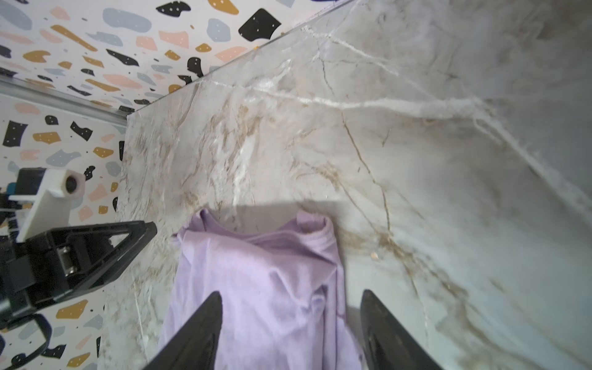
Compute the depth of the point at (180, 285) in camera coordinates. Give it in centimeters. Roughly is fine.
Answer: 27 cm
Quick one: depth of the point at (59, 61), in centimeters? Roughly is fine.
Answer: 36 cm
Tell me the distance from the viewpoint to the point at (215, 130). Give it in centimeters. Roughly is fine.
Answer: 30 cm
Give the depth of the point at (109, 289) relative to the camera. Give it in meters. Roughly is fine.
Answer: 0.50 m
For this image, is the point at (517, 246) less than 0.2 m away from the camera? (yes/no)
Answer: yes
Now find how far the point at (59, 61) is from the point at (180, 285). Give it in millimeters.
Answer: 426 mm
